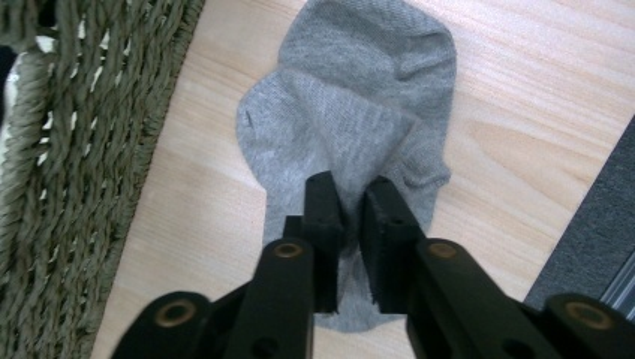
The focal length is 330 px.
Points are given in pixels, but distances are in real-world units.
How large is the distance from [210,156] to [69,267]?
7.4 cm

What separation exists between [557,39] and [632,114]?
4.4 centimetres

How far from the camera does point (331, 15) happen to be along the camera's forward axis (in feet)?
0.398

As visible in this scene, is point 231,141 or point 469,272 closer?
point 469,272

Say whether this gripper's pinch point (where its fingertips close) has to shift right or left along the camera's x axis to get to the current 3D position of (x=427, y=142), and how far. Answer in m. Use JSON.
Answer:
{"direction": "right", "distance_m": 0.034}

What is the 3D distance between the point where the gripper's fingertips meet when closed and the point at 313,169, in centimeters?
3.0

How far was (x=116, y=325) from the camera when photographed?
180 mm

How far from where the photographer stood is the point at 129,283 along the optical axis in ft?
0.573

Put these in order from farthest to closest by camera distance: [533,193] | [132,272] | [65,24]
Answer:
[132,272], [533,193], [65,24]

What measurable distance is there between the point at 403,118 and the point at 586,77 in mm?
94

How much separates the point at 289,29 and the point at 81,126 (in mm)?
83

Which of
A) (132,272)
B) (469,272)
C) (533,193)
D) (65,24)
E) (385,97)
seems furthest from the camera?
(132,272)

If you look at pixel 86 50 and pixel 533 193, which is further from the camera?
pixel 533 193

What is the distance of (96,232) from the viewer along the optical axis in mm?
143

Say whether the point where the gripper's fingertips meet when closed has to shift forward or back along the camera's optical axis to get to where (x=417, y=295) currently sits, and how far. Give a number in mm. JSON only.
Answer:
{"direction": "back", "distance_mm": 39}

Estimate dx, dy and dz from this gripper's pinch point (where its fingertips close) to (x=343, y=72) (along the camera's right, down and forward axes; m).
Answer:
(0.001, -0.047, 0.010)

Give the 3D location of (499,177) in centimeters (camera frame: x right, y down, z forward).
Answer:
(8.1, -0.1, 14.3)

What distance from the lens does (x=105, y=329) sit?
18.1 centimetres

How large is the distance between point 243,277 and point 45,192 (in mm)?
92

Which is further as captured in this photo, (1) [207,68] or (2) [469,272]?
(1) [207,68]

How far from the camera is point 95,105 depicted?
111mm

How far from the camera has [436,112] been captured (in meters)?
0.126

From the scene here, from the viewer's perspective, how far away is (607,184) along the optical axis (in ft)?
2.462

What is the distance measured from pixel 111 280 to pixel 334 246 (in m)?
0.151

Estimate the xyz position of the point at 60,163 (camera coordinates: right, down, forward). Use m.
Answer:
(-0.085, -0.005, 0.107)

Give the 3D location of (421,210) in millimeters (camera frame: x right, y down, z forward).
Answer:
(44, 13, 138)

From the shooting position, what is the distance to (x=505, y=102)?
0.454ft
